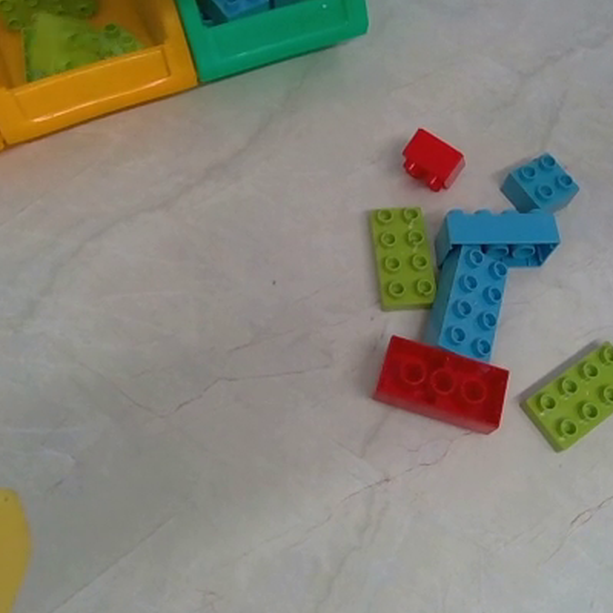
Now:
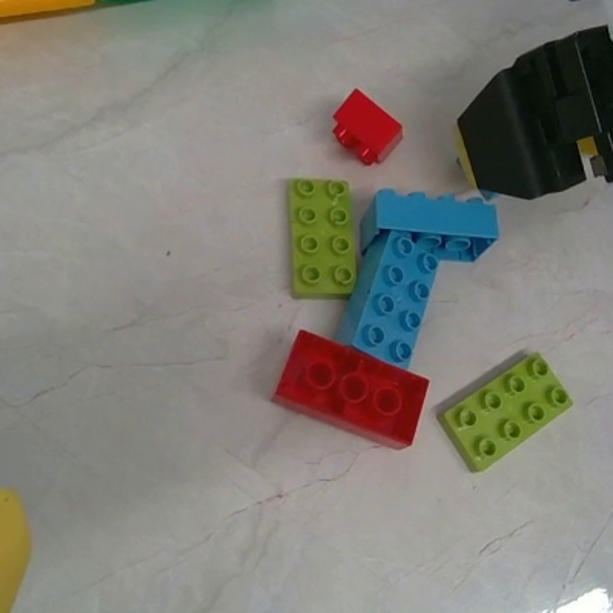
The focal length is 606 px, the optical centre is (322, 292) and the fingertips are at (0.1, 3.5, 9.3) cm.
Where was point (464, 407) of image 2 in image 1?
[544, 394]
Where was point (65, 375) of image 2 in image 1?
[200, 388]
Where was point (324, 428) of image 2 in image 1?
[420, 419]
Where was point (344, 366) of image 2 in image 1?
[433, 364]
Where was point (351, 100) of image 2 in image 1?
[416, 138]
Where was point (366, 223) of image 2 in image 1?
[440, 241]
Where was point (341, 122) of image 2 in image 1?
[410, 157]
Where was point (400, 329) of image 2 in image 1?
[479, 329]
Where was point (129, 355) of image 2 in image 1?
[250, 369]
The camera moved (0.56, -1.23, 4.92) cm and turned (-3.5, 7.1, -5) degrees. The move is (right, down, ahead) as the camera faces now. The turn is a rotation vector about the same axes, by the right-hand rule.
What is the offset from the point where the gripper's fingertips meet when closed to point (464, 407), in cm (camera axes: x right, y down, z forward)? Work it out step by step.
In image 1: (544, 394)
Lens distortion: small
Without the rotation = (544, 394) rotated by (3.5, -7.1, 5) degrees = (453, 368)
Shift in y = 368 − 407 = -39 px
Pixels from centre = 368 − 292 = 76 px
Depth = (focal length × move down − pixels from centre × move ahead) ÷ shift = (606 × (-1.23) − 76 × 4.92) ÷ (-39) = (-745.38 − 373.92) ÷ (-39) = -1119.3 ÷ (-39) = 28.7 cm
Right of the camera = (x − centre x) × depth ÷ focal length = (464 − 322) × 28.7 ÷ 606 = 6.7 cm
Down from the camera = (y − centre y) × depth ÷ focal length = (407 − 292) × 28.7 ÷ 606 = 5.4 cm
Offset = (right, down, depth) − fingertips = (6.7, 5.4, 28.7) − (0.1, 3.5, 9.3) = (6.6, 1.9, 19.4) cm
Is that point where the fingertips would close? no
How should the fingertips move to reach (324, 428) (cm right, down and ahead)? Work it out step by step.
In image 1: (420, 419)
Lens distortion: small
Without the rotation = (420, 419) rotated by (3.5, -7.1, 5) degrees = (334, 384)
Shift in y = 384 − 428 = -44 px
Pixels from centre = 384 − 292 = 92 px
Depth = (focal length × move down − pixels from centre × move ahead) ÷ shift = (606 × (-1.23) − 92 × 4.92) ÷ (-44) = (-745.38 − 452.64) ÷ (-44) = -1198.02 ÷ (-44) = 27.2 cm
Right of the camera = (x − centre x) × depth ÷ focal length = (324 − 322) × 27.2 ÷ 606 = 0.1 cm
Down from the camera = (y − centre y) × depth ÷ focal length = (428 − 292) × 27.2 ÷ 606 = 6.1 cm
Offset = (right, down, depth) − fingertips = (0.1, 6.1, 27.2) − (0.1, 3.5, 9.3) = (0.0, 2.6, 17.9) cm
Is that point where the fingertips would close? no
